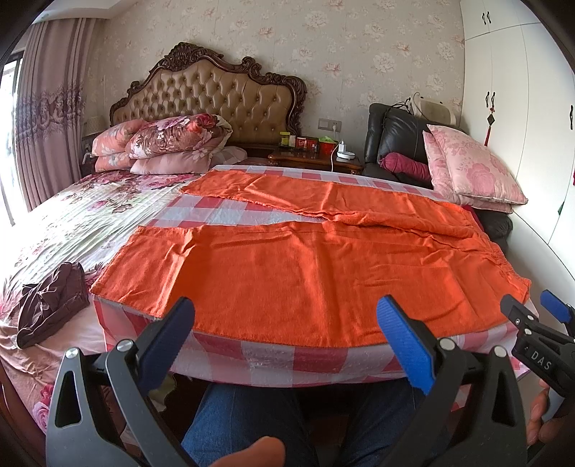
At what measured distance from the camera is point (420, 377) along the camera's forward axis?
63mm

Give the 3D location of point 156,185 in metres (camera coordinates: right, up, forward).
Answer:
(-0.774, 0.312, 1.145)

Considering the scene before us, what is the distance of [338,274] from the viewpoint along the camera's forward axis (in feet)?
0.965

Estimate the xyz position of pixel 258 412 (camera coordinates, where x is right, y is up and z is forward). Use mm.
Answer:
(-38, -240, 234)

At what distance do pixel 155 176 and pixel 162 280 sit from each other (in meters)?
1.308

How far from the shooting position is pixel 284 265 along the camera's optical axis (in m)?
0.307

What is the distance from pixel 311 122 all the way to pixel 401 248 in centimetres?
151.2

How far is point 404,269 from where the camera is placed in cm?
30.4

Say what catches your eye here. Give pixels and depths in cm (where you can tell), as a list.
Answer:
- red-and-white checked cloth (230,216): 42.3 cm
- dark maroon garment (50,309)

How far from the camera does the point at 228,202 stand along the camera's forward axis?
475 millimetres

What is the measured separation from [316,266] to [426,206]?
0.419 meters

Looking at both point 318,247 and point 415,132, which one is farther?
point 415,132

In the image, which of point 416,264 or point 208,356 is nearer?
point 208,356

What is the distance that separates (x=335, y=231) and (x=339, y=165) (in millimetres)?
1025

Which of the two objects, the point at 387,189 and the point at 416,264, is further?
the point at 387,189

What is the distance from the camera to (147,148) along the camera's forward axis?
45.48 inches

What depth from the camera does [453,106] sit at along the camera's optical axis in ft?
3.864

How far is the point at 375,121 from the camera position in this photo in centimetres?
126.6
